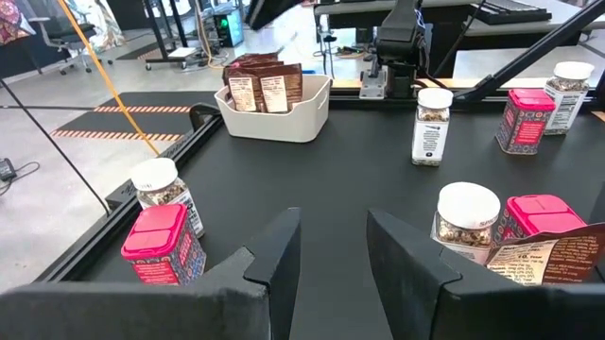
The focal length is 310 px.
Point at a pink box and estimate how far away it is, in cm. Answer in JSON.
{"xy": [163, 250], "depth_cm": 26.6}
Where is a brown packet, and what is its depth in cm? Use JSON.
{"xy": [546, 259], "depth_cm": 21.9}
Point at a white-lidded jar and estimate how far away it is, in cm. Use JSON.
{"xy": [163, 189], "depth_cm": 31.7}
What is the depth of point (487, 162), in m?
0.46
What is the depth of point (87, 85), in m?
3.96
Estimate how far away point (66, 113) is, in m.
3.21
